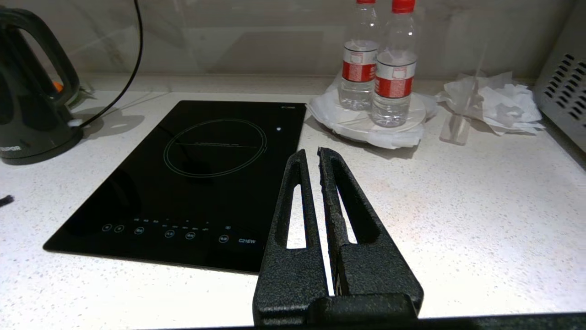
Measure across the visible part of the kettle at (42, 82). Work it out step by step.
True span ≈ 24.6 cm
Edge pixels: (42, 20), (42, 160)
Apparent span = 160 - 20 = 140 px
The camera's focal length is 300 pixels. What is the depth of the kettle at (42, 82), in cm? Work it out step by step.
Distance from the camera = focal length × true span / apparent span = 300 × 24.6 / 140 = 52.7 cm
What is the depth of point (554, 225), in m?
0.387
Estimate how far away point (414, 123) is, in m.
0.526
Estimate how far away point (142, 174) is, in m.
0.498
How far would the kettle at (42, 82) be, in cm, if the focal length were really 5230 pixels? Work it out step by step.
Distance from the camera = focal length × true span / apparent span = 5230 × 24.6 / 140 = 919.0 cm
